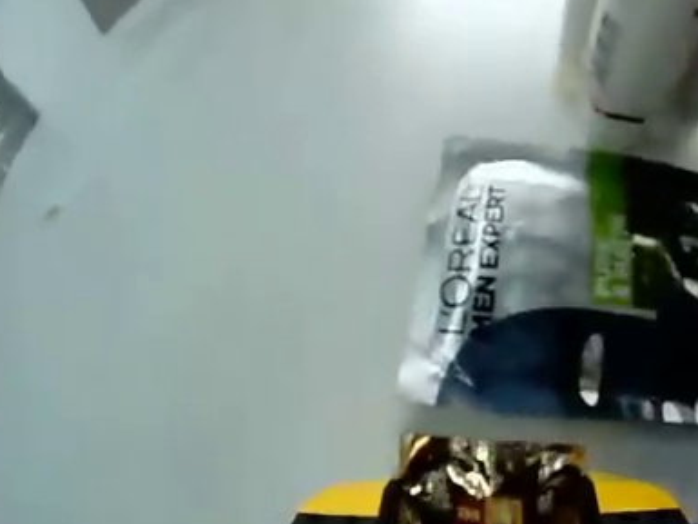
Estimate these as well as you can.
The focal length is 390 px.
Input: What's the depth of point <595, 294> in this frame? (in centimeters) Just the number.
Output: 11.5
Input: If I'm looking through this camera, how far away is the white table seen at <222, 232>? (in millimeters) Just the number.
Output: 192
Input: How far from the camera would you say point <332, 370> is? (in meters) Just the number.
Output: 0.141
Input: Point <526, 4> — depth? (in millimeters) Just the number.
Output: 215
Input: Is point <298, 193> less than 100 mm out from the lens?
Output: No.
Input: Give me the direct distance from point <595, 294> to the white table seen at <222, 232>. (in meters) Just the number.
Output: 0.173
